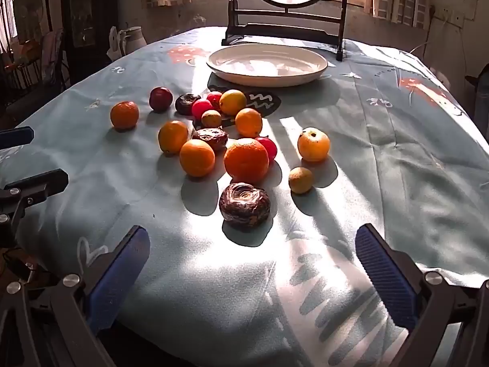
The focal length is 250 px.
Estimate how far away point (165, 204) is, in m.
0.229
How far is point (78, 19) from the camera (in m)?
1.319
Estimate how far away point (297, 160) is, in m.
0.288
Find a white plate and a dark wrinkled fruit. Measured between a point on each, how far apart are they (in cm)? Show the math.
White plate: pixel (248, 65), depth ≈ 53.7 cm
Dark wrinkled fruit: pixel (244, 205), depth ≈ 20.2 cm
Offset across the image ≈ 24.7 cm
Depth offset = 53.7 − 20.2 = 33.5 cm
Distance = √(offset across the image² + depth offset²) = √(24.7² + 33.5²) = 41.6 cm
